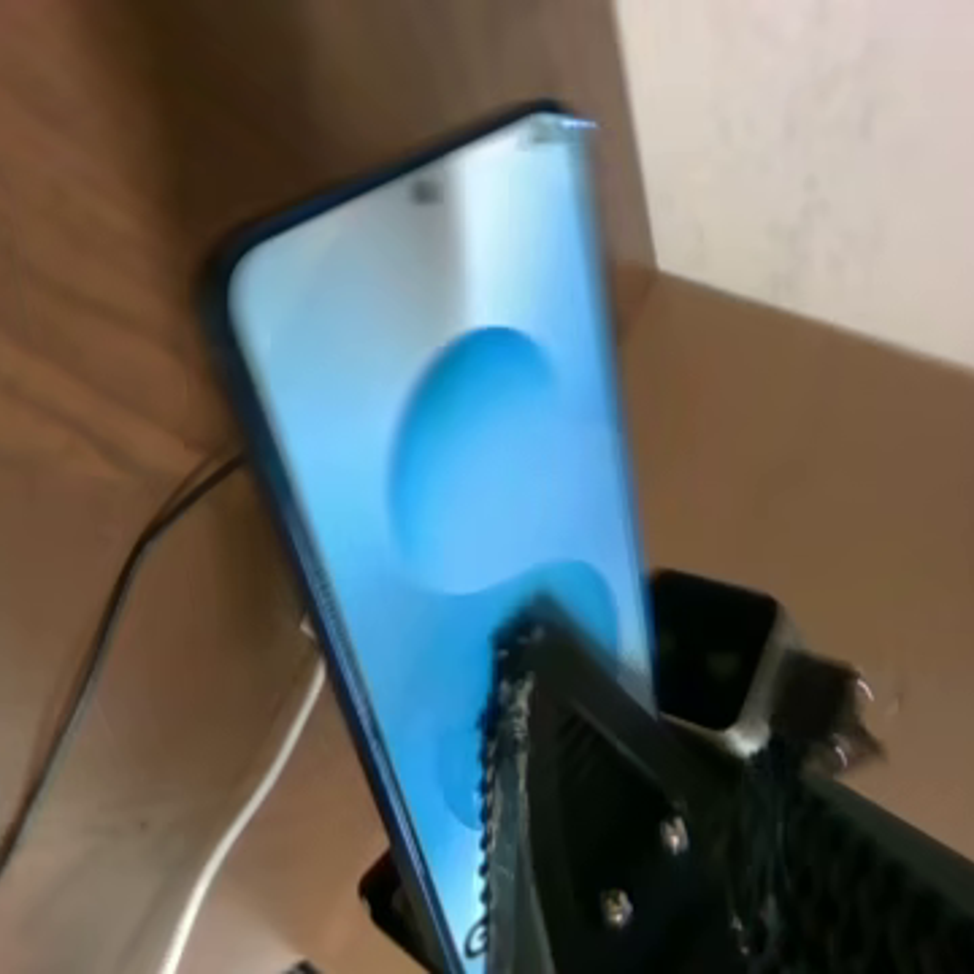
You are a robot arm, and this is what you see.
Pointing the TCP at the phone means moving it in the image up.
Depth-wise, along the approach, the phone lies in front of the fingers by 5cm.
